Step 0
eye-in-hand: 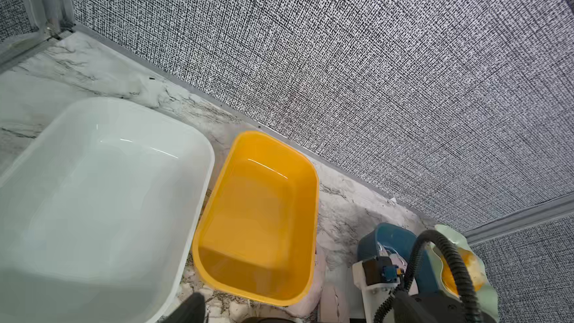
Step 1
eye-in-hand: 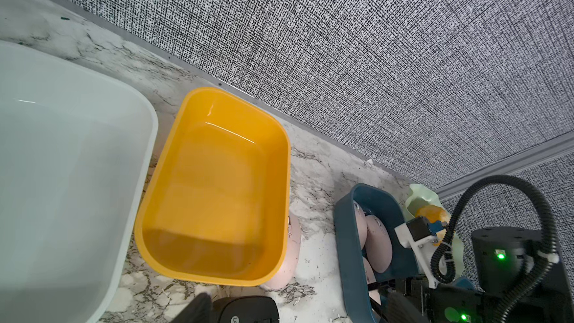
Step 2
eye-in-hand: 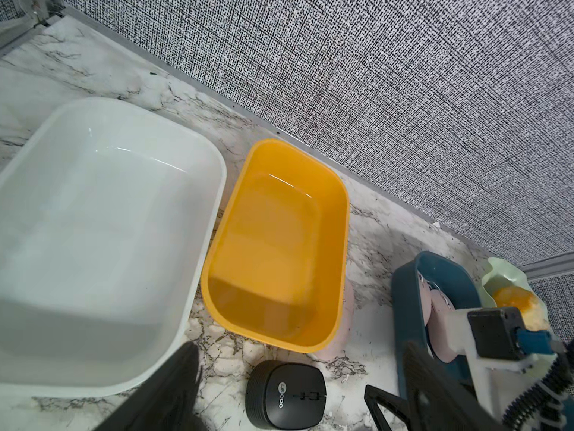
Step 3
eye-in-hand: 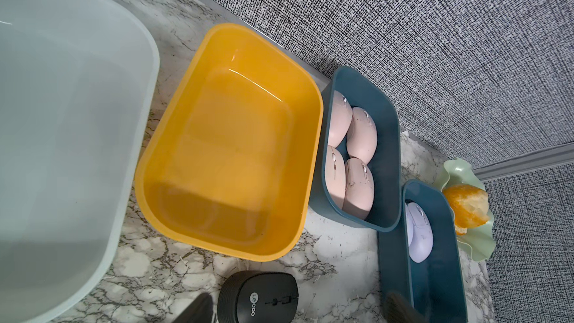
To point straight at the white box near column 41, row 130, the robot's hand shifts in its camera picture up.
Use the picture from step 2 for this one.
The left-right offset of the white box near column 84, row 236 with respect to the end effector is two hundred thirteen millimetres left.
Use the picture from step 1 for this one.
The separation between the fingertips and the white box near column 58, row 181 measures two hundred eighty-three millimetres.
